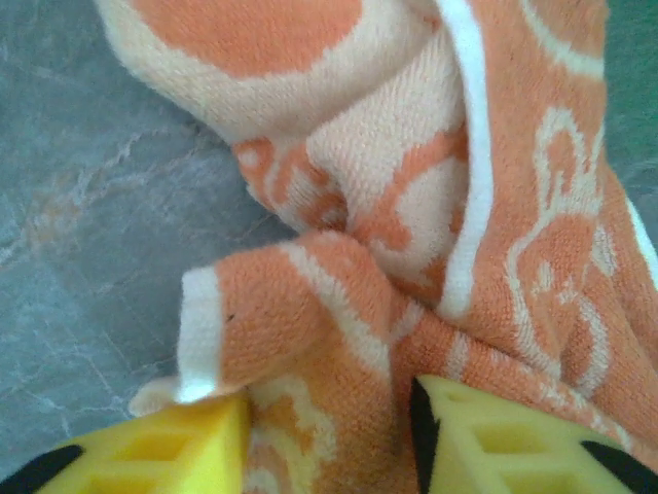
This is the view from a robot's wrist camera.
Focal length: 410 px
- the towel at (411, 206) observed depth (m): 0.08
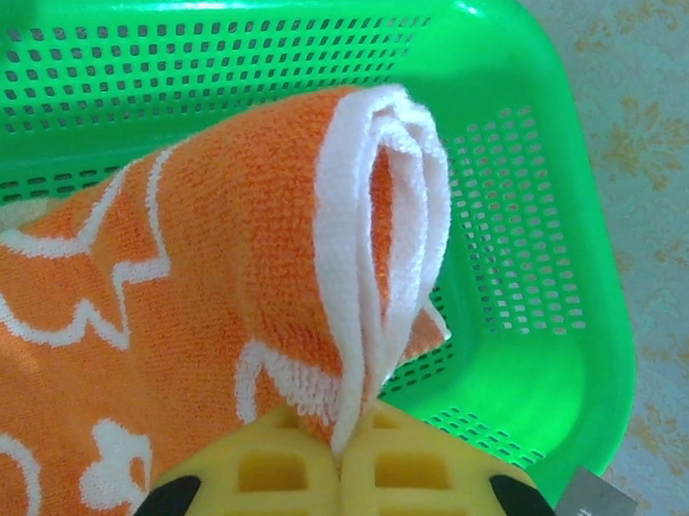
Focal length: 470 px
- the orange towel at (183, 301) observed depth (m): 0.12
